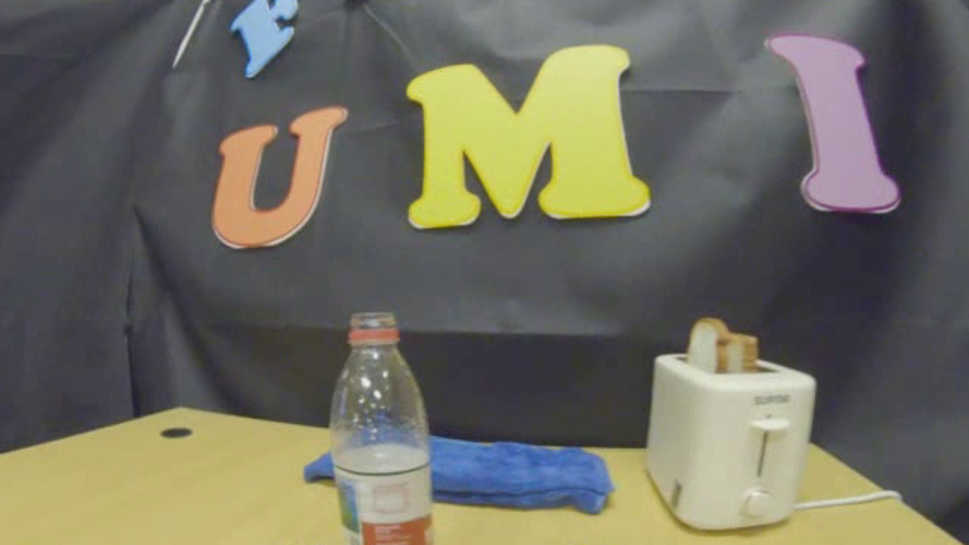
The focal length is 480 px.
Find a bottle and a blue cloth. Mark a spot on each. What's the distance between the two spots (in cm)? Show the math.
Bottle: at (378, 417), depth ≈ 29.0 cm
Blue cloth: at (485, 473), depth ≈ 54.3 cm
Gap across the image ≈ 14.6 cm
Depth gap = 54.3 - 29.0 = 25.3 cm
Straight-line distance = sqrt(gap across the image^2 + depth gap^2) = sqrt(14.6^2 + 25.3^2) = 29.2 cm
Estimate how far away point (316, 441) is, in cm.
73.2
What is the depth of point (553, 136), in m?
0.611
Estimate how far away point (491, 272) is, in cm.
65.6
